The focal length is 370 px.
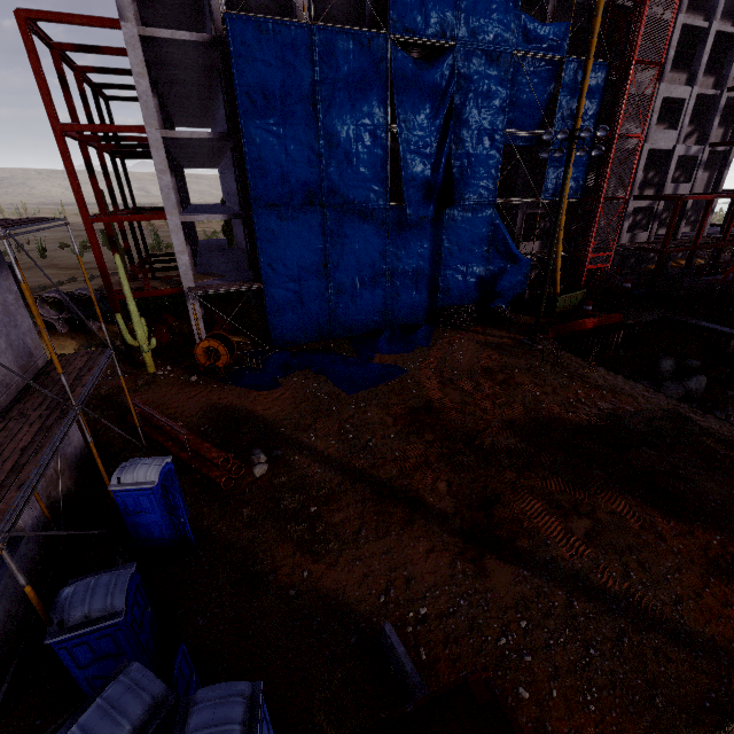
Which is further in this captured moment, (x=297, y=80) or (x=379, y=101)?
(x=379, y=101)

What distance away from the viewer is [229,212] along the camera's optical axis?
2228 cm

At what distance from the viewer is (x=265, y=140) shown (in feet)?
60.8

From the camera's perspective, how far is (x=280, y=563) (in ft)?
31.9

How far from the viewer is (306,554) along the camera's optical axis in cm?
995

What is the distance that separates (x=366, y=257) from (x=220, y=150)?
511 inches

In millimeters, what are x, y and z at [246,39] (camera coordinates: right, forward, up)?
(-5522, 16750, 14944)

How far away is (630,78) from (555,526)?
29068 millimetres

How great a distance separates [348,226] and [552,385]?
1431 cm

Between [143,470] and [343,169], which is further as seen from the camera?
[343,169]

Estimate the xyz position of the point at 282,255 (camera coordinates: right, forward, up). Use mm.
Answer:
(-4834, 21047, 6413)

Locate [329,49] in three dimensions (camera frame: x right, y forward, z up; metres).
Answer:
(-1.83, 18.06, 15.61)

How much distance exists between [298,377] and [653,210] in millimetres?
36023

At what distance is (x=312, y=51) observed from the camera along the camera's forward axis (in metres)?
17.8

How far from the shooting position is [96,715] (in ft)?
16.5

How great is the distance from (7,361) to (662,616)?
17.0 m

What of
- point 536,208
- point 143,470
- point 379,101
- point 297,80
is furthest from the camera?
point 536,208

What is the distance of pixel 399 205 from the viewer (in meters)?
22.5

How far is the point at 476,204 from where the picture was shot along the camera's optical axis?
24375 mm

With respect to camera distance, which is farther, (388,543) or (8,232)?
(388,543)

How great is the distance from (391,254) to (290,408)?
1248 centimetres

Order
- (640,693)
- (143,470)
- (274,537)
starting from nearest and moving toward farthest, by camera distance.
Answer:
(640,693), (143,470), (274,537)

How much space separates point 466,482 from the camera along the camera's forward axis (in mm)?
12500
